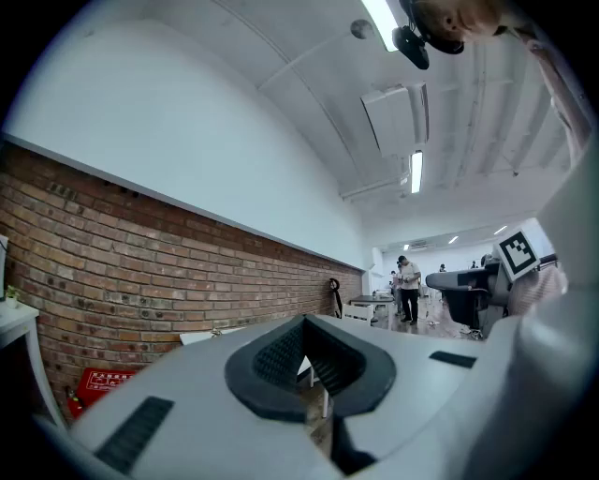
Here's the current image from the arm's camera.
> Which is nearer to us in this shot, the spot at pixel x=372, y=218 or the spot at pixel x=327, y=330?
The spot at pixel x=327, y=330
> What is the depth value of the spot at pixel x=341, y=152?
2.11m
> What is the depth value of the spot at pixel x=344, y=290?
2.43m
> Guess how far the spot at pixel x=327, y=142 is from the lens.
1.94m
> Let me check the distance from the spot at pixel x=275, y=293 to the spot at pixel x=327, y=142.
2.26m
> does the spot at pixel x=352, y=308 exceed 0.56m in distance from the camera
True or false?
True
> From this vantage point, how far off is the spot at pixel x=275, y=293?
1.16m
